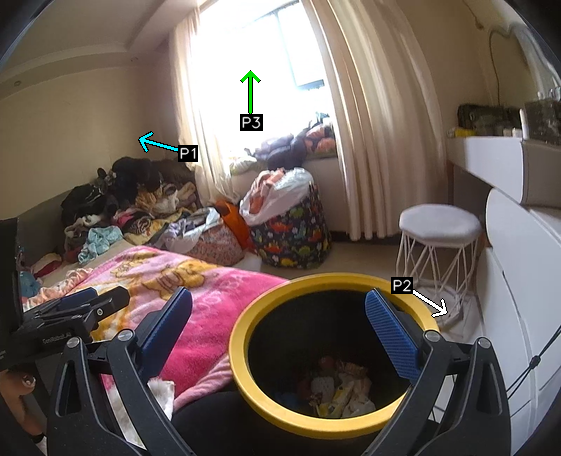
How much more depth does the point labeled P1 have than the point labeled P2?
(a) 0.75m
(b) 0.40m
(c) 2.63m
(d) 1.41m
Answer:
(d)
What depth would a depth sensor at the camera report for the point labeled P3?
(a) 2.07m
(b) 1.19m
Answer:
(a)
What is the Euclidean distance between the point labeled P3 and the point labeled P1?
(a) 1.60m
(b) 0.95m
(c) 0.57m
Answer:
(a)
